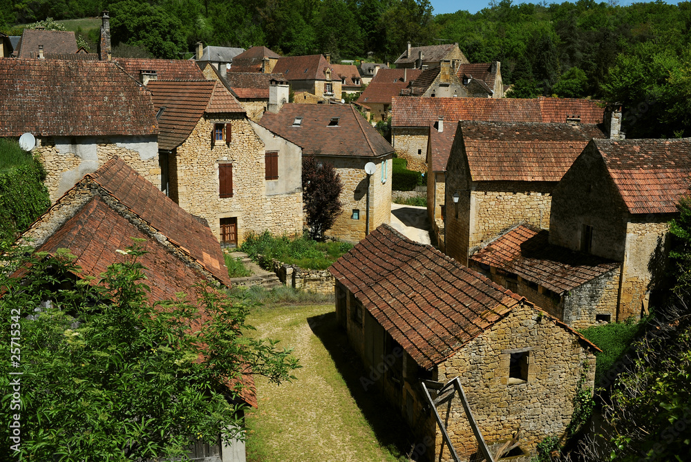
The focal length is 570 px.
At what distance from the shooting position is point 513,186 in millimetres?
22125

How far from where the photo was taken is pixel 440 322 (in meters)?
12.9

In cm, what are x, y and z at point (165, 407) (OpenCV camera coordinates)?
(-202, 198, 640)

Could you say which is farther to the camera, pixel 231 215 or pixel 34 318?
pixel 231 215

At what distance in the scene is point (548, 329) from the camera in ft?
40.3

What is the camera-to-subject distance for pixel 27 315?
8.16 meters

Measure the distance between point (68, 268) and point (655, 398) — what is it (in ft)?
26.5

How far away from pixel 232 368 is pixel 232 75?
50963 mm

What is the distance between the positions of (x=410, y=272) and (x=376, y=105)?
5263 cm

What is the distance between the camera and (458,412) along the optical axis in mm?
11906

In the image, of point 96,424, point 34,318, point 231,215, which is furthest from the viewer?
point 231,215

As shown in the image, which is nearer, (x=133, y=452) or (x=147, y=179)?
(x=133, y=452)

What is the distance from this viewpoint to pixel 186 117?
83.7 feet

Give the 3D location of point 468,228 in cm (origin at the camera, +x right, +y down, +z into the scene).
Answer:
(479, -8, 2219)

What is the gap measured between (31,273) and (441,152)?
95.3ft

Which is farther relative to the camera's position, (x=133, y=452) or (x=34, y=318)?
(x=34, y=318)

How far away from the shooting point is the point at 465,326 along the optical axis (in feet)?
40.3

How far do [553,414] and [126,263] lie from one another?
32.1 ft

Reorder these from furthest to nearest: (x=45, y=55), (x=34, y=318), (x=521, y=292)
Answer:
(x=45, y=55) → (x=521, y=292) → (x=34, y=318)

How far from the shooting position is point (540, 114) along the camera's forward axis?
40.2m

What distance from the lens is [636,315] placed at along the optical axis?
17297 mm

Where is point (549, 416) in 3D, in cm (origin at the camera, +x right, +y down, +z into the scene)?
(453, 411, 1266)

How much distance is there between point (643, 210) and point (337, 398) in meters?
10.3
